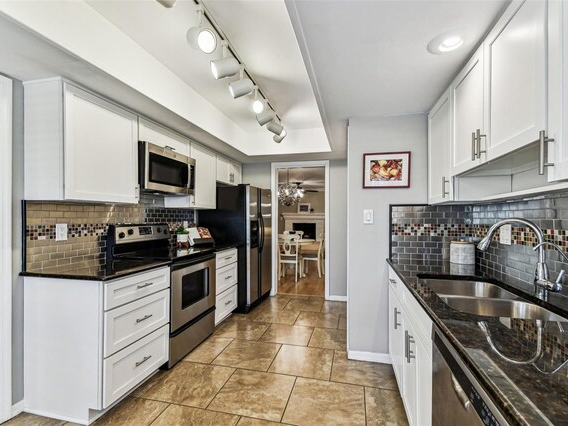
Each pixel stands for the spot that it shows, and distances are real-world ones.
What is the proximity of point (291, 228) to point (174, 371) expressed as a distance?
24.8 ft

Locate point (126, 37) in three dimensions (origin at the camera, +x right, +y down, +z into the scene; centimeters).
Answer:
(-100, -111, 190)

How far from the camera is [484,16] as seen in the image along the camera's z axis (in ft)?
4.07

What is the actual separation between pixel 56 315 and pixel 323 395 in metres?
1.77

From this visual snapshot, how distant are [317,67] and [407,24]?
513 millimetres

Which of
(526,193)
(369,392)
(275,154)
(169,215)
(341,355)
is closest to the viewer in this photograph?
(526,193)

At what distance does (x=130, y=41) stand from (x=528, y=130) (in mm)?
2203

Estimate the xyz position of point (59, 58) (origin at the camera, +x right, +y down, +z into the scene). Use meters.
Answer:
(-1.19, -0.82, 1.59)

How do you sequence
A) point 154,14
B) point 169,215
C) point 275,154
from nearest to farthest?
point 154,14
point 169,215
point 275,154

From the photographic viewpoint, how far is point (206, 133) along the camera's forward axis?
297 centimetres

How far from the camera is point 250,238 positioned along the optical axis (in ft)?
12.5

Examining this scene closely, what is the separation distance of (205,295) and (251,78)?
2.02 metres

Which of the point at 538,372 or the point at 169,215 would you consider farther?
the point at 169,215

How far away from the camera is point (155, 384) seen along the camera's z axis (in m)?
2.16

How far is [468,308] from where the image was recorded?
1.63 m

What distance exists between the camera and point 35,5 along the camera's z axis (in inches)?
53.1

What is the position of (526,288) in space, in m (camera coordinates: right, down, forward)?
(1.20, 0.37, 1.47)

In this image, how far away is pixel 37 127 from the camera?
186 cm

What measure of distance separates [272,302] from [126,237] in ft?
7.42

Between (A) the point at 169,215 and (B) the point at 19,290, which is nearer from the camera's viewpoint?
(B) the point at 19,290

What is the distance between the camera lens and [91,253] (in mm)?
2326

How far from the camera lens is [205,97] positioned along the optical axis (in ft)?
9.41
